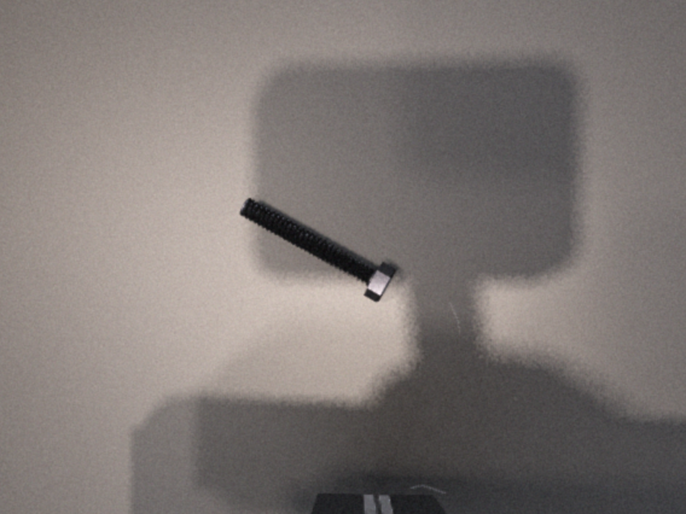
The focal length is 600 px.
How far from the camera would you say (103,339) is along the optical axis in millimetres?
150

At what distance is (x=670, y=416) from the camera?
0.137m

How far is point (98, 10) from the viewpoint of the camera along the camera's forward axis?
5.86 inches

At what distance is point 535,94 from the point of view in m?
0.139

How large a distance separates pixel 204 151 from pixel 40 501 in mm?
99

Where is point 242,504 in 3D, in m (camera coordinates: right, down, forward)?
(-0.025, 0.061, 0.147)

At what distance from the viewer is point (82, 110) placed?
149 mm

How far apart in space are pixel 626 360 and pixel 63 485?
5.51 inches

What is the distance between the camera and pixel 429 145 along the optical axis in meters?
0.142

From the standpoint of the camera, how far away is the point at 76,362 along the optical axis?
0.150 m

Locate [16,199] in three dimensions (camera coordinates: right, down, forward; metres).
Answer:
(-0.084, -0.015, 0.151)

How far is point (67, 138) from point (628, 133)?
0.441 ft

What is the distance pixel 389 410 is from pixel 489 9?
9.6 cm

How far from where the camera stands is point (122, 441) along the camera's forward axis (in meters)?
0.149
